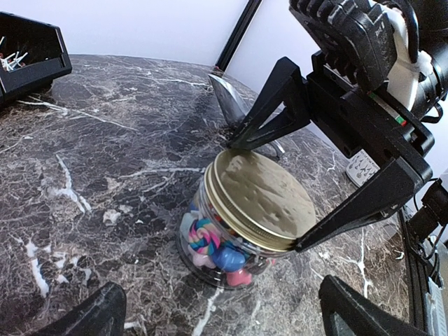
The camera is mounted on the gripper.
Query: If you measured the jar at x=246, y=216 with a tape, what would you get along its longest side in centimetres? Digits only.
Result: 10.3
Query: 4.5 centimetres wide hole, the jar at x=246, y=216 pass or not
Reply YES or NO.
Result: NO
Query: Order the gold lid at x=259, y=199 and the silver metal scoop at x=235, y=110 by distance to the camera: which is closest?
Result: gold lid
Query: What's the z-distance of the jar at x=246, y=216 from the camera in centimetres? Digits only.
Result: 12.8
